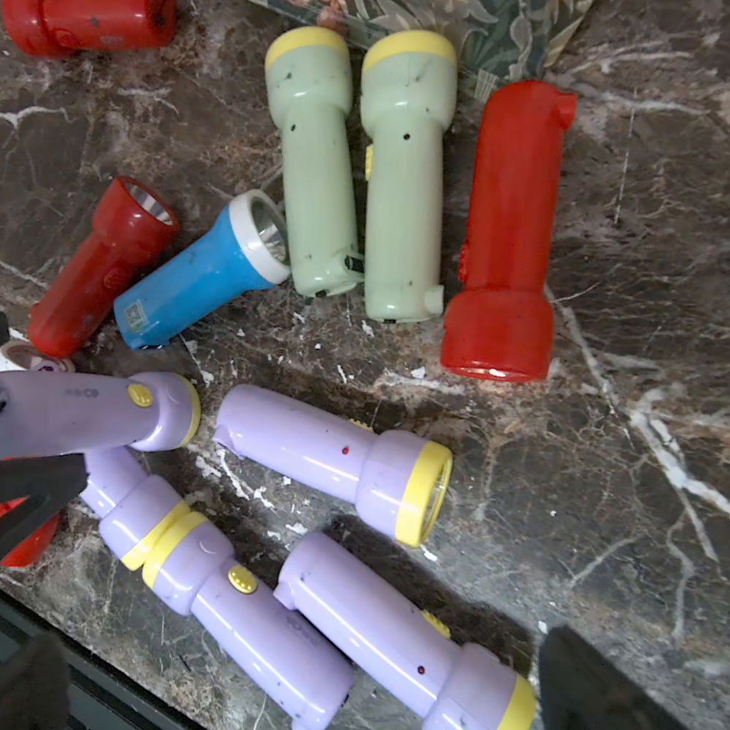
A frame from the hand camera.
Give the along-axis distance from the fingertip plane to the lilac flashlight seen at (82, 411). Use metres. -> 0.139
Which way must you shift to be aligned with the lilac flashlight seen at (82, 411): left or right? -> left
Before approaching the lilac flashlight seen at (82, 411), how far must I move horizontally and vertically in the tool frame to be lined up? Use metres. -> left by 0.106; down by 0.029
